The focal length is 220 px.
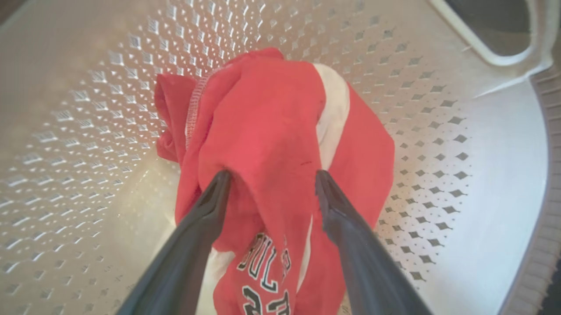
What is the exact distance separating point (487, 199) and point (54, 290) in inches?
11.01

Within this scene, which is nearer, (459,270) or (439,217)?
(459,270)

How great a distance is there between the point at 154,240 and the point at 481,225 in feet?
0.815

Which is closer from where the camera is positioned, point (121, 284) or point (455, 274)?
point (455, 274)

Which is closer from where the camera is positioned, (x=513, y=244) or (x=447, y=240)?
(x=513, y=244)

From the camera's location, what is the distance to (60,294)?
13.1 centimetres

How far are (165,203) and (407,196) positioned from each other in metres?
0.214

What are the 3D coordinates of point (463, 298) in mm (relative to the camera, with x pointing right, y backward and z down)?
(104, -114, 82)

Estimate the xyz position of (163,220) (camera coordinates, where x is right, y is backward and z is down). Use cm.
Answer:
(-10.7, -19.8, 6.4)

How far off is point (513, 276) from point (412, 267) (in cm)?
5.7

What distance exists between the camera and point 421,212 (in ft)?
0.531

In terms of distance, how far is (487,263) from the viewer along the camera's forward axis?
0.372 feet

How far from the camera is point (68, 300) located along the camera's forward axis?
13.4 cm

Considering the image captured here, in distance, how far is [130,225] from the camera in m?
0.188

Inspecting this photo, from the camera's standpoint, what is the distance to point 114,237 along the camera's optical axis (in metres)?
0.179

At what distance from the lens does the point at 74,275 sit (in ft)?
0.475

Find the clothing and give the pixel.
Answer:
(271, 131)

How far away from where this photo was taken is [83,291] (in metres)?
0.147
